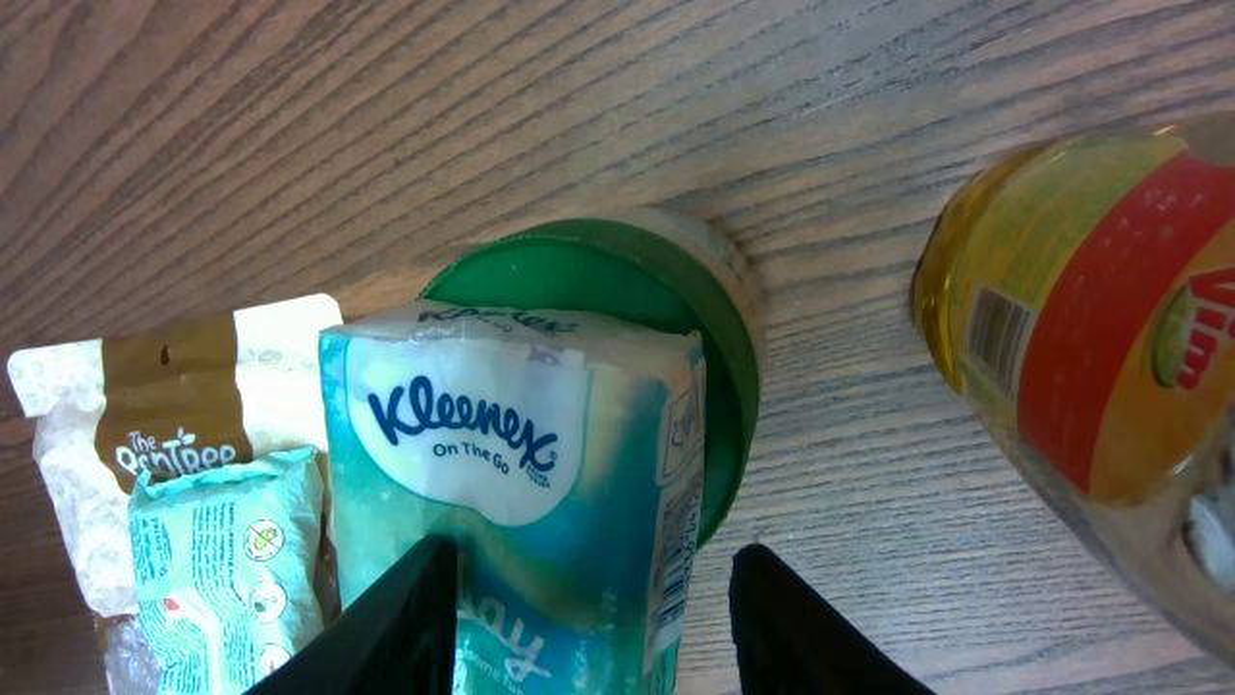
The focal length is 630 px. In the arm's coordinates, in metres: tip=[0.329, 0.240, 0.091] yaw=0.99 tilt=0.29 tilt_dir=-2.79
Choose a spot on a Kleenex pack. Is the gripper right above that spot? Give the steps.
Kleenex pack: pixel (516, 416)
Where the gripper would land: (610, 574)
Offset right in the picture ~ -0.011 m
Offset up in the picture ~ 0.028 m
Picture right, in the arm's axes = (cos(yaw), sin(yaw)) = (cos(0.99), sin(0.99)) = (0.549, 0.836)
Picture up, in the arm's axes = (-sin(yaw), cos(yaw)) = (-0.836, 0.549)
Move = offset right * picture right + offset up * picture up = -0.011 * (0.549, 0.836) + 0.028 * (-0.836, 0.549) = (-0.029, 0.006) m
Goal = tip + move = (0.329, 0.240) + (-0.029, 0.006) = (0.300, 0.246) m
Distance to move = sqrt((-0.029)**2 + 0.006**2) = 0.030 m
Lined up (within 0.02 m)? 0.030 >= 0.02, so no
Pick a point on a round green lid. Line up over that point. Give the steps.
Round green lid: pixel (603, 267)
Where the gripper would land: (610, 574)
Offset right in the picture ~ -0.007 m
Offset up in the picture ~ 0.045 m
Picture right, in the arm's axes = (cos(yaw), sin(yaw)) = (cos(0.99), sin(0.99)) = (0.549, 0.836)
Picture up, in the arm's axes = (-sin(yaw), cos(yaw)) = (-0.836, 0.549)
Move = offset right * picture right + offset up * picture up = -0.007 * (0.549, 0.836) + 0.045 * (-0.836, 0.549) = (-0.041, 0.019) m
Goal = tip + move = (0.329, 0.240) + (-0.041, 0.019) = (0.288, 0.259) m
Distance to move = sqrt((-0.041)**2 + 0.019**2) = 0.045 m
Lined up before the move (within 0.02 m)? 0.045 >= 0.02, so no
